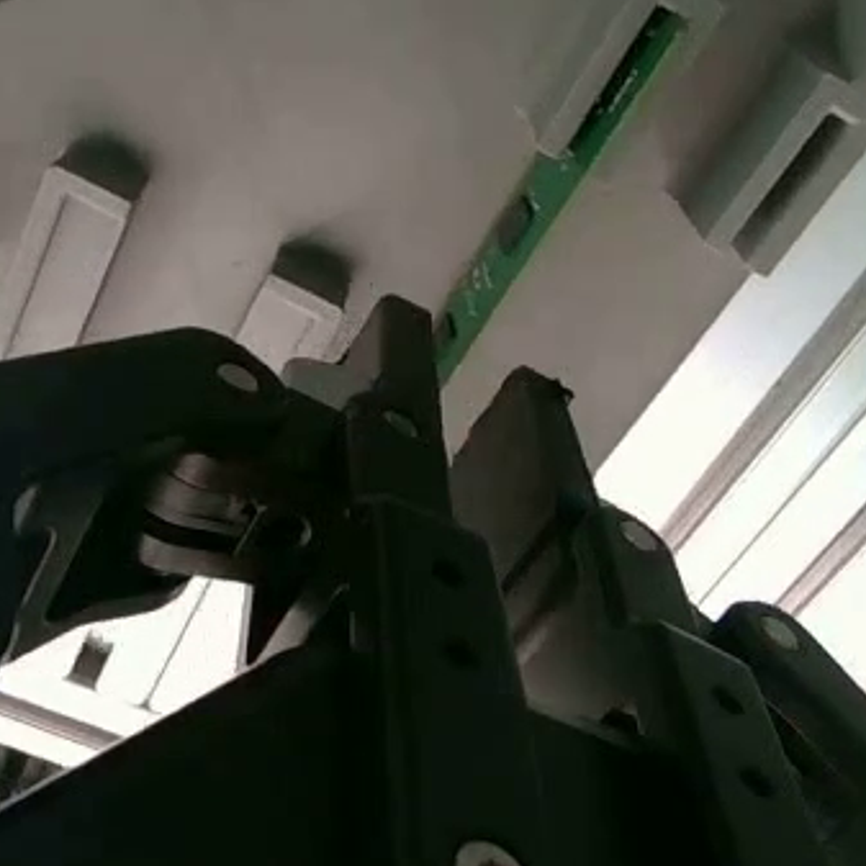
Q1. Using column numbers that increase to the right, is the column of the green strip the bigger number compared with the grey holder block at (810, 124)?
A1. no

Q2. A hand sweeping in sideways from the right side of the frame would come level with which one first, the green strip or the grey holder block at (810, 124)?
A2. the grey holder block

